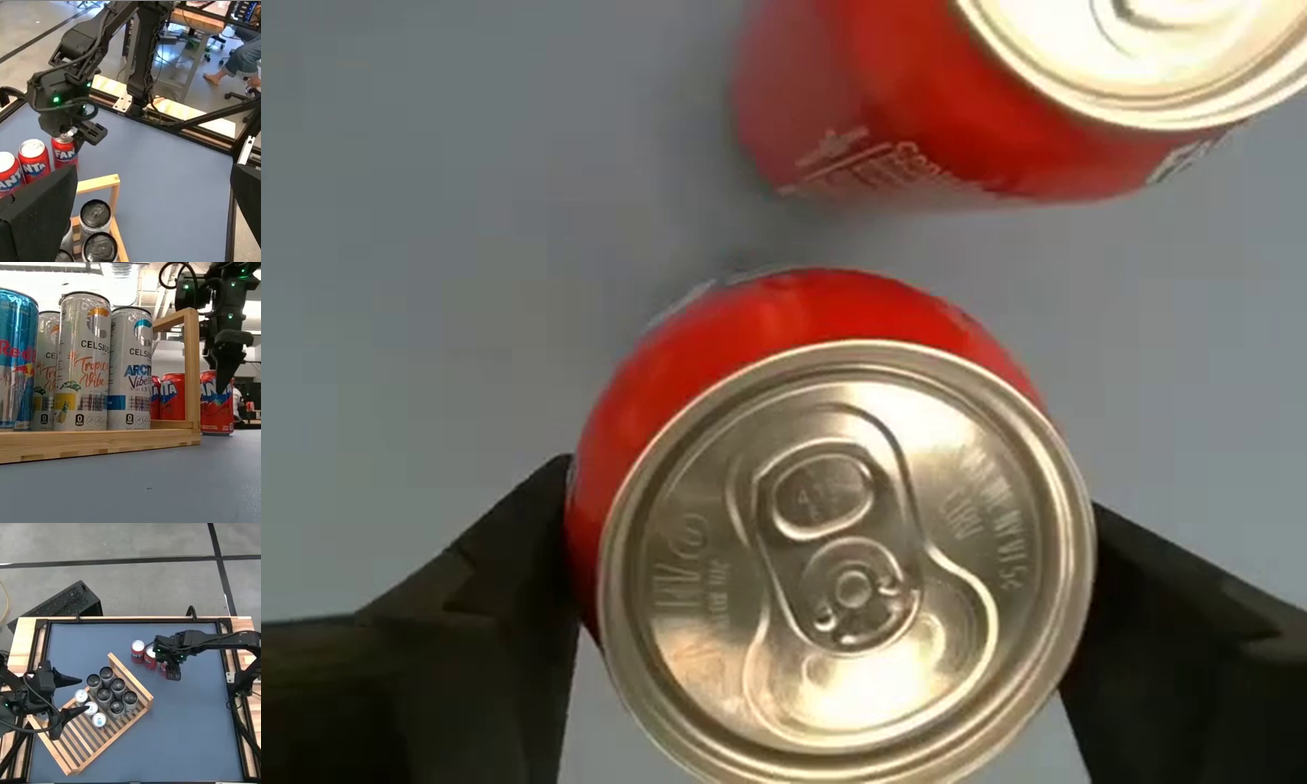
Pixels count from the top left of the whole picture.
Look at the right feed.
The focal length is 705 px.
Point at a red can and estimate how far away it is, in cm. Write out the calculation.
Pixel: (833, 535)
Edge pixels: (567, 526), (1092, 526)
Apparent span = 1092 − 567 = 525 px
Real span ≈ 5.8 cm
Distance = focal length × real span / apparent span = 705 × 5.8 / 525 = 7.8 cm
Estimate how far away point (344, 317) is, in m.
0.159
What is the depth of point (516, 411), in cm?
16.8
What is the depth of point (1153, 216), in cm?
18.4
